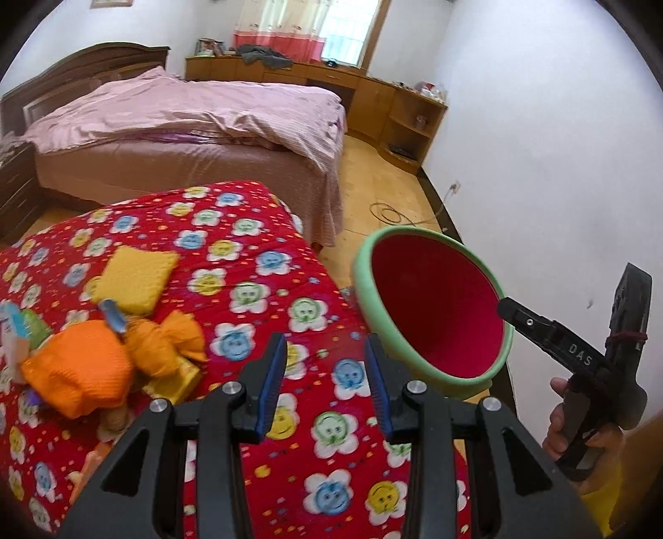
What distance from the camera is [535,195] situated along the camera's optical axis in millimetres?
818

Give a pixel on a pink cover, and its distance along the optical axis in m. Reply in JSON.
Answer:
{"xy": [186, 112], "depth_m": 0.724}

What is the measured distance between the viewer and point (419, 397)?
0.071 m

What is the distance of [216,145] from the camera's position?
0.739 m

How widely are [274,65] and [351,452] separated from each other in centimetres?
336.2

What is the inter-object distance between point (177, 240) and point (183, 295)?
0.283 feet

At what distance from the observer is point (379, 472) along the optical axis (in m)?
0.149

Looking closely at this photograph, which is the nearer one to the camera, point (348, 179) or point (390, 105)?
point (348, 179)

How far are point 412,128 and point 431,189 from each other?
0.753 metres

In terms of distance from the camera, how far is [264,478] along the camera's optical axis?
0.132m

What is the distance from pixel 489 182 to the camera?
1.176m

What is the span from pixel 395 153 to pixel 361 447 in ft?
8.783

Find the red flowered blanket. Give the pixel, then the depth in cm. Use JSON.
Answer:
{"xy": [265, 290], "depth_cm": 24.6}

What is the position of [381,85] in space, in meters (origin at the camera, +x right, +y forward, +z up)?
(0.581, 2.193, 2.076)

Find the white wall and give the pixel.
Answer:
[559,166]

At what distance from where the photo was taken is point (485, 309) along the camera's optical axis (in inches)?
13.48

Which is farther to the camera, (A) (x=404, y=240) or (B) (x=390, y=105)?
(B) (x=390, y=105)

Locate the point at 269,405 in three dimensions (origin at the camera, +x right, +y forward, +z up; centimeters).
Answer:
(-2.0, 7.7, -4.5)

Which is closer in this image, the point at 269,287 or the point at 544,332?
the point at 544,332

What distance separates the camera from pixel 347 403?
188 mm
